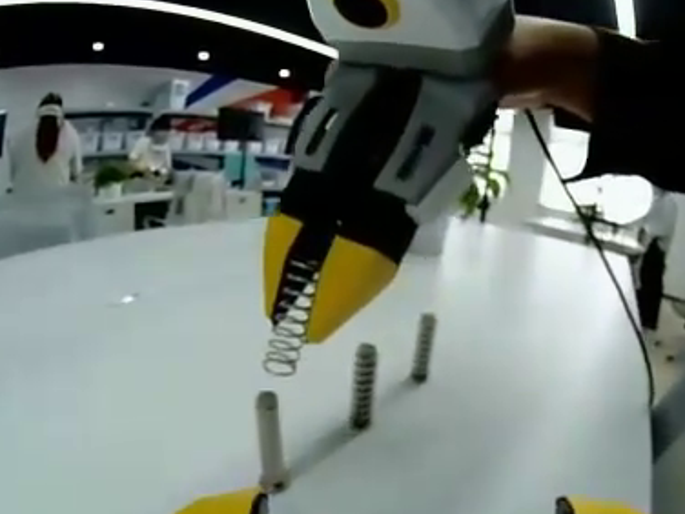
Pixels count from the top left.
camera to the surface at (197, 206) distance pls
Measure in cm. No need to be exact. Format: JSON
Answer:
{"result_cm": 281}
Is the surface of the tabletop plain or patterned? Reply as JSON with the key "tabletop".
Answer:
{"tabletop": "plain"}
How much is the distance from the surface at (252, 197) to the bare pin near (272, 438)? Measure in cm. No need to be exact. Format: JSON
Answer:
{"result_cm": 345}
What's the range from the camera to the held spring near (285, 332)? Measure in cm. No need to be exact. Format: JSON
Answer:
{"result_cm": 17}
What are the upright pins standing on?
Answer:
A white table
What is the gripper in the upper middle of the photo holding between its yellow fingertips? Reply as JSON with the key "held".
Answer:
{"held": "metal coil spring"}
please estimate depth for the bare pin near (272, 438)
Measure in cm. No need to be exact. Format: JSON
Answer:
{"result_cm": 17}
